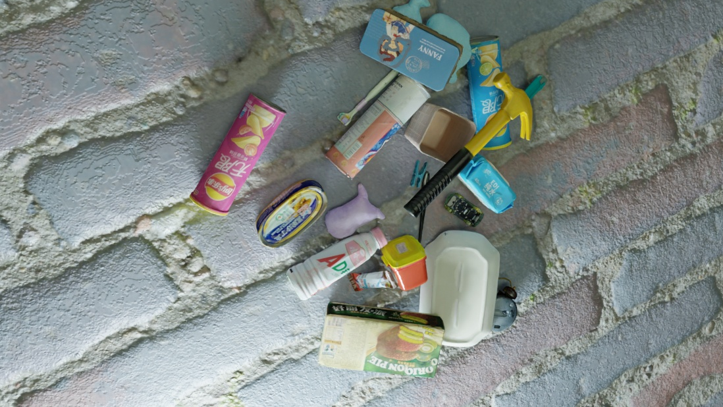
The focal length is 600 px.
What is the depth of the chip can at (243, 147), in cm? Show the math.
Edge pixels: (267, 102), (205, 209)
Real span parallel to the image plane ≈ 21.4 cm
Span in pixels = √((267 − 205)² + (209 − 102)²) = 124 px
Depth = focal length × real span ÷ span in pixels = 600 × 21.4 ÷ 124 = 103.5 cm
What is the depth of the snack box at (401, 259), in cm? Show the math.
Edge pixels: (392, 239), (421, 285)
Real span parallel to the image plane ≈ 10.7 cm
Span in pixels = √((421 − 392)² + (285 − 239)²) = 54 px
Depth = focal length × real span ÷ span in pixels = 600 × 10.7 ÷ 54 = 118.9 cm
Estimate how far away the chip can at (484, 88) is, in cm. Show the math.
Edge pixels: (480, 36), (493, 150)
Real span parallel to the image plane ≈ 22.0 cm
Span in pixels = √((493 − 480)² + (150 − 36)²) = 115 px
Depth = focal length × real span ÷ span in pixels = 600 × 22.0 ÷ 115 = 114.8 cm
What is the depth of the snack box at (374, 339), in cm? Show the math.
Edge pixels: (321, 334), (440, 349)
Real span parallel to the image plane ≈ 24.1 cm
Span in pixels = √((440 − 321)² + (349 − 334)²) = 120 px
Depth = focal length × real span ÷ span in pixels = 600 × 24.1 ÷ 120 = 120.5 cm
